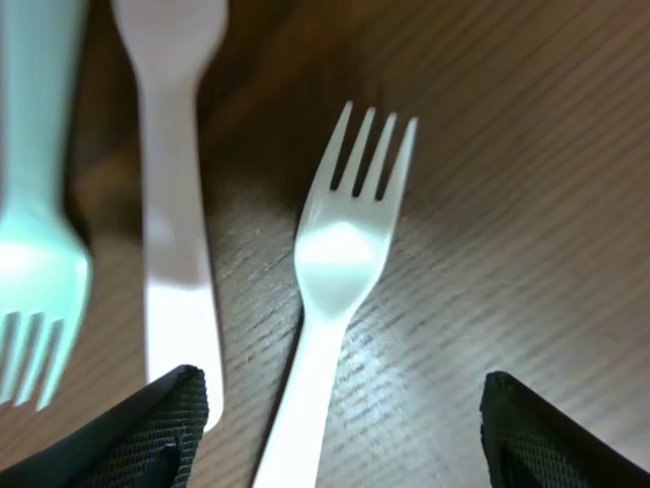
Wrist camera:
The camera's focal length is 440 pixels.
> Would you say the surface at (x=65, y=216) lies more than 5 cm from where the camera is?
yes
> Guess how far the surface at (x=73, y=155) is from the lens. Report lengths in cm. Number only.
11.7
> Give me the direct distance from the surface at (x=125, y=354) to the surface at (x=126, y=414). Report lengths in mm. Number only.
67
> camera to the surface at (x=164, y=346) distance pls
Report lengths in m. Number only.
0.134
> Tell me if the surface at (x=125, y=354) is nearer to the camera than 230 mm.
yes
